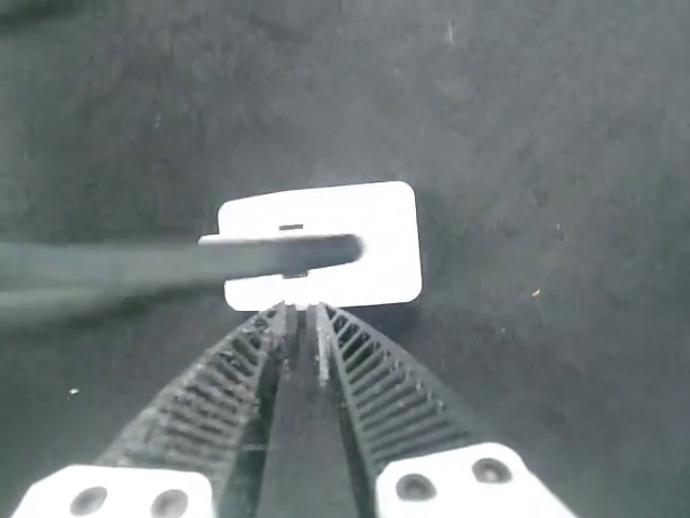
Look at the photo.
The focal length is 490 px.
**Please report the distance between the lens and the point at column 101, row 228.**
13.8 centimetres

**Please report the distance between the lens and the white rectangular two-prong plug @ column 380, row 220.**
12.8 centimetres

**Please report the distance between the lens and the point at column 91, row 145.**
13.7 centimetres

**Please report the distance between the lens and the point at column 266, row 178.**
13.7 centimetres

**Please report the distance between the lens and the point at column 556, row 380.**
13.9 centimetres

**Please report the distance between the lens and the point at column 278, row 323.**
11.9 centimetres

